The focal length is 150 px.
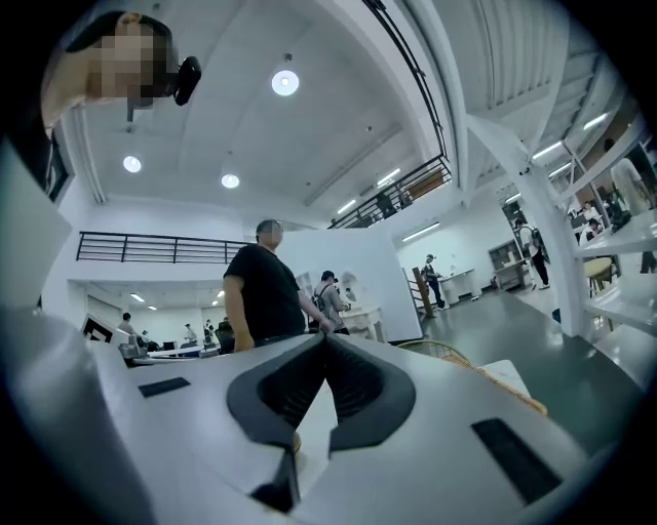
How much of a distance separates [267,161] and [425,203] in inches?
204.95

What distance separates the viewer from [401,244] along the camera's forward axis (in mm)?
4904

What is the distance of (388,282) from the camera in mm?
2589

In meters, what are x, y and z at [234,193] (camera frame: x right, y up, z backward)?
(-3.632, 2.533, -5.194)

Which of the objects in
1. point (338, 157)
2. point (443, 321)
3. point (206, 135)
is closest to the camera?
point (443, 321)

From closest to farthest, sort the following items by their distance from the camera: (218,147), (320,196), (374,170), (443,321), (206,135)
(443,321)
(206,135)
(218,147)
(374,170)
(320,196)

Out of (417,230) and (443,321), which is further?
(417,230)

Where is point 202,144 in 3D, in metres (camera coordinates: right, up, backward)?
(-3.827, 3.497, -3.260)

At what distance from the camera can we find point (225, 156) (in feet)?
12.99

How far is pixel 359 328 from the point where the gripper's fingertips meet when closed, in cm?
264.7

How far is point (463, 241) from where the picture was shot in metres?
3.64

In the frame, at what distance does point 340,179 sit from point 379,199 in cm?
267.1

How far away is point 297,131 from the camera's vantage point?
397.3cm

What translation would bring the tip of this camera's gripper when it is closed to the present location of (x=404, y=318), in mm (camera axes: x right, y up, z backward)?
(1285, -948, -2220)

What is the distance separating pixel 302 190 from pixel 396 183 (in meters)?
4.14

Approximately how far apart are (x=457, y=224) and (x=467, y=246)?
2.421 feet

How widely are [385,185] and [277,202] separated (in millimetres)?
5201

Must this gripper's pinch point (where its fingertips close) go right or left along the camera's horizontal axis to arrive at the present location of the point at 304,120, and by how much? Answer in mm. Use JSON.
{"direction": "left", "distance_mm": 706}

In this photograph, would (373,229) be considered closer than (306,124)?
Yes

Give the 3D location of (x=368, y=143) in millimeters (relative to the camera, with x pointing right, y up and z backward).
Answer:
(1485, 4328, -4896)

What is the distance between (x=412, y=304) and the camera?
2.29 meters

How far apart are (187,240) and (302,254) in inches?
140.57

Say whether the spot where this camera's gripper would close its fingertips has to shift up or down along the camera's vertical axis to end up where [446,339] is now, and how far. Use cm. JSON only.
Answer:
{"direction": "down", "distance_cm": 117.9}

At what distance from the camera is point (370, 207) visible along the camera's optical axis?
4.81 metres

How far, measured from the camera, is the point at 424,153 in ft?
15.32

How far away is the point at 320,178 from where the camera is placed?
20.382 ft

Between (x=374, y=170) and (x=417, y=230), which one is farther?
(x=374, y=170)
